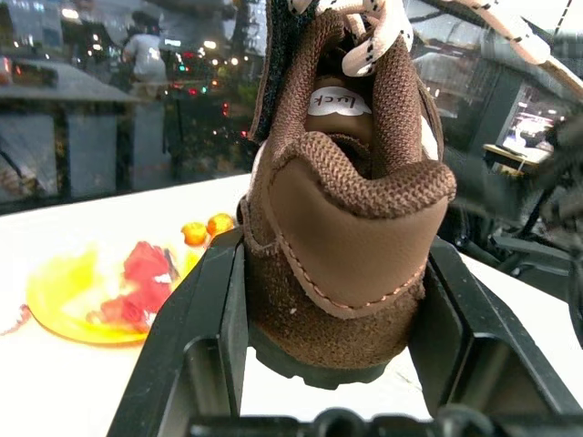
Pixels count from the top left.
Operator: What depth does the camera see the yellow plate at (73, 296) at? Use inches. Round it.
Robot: 15 inches.
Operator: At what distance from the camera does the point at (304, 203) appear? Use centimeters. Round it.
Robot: 6 centimeters.
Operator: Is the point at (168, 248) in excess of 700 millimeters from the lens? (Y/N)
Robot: N.
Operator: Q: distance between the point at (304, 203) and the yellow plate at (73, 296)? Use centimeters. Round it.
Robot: 42 centimeters.
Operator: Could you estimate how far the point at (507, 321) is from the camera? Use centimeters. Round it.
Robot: 7 centimeters.
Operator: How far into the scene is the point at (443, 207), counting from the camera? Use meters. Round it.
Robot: 0.06 meters.
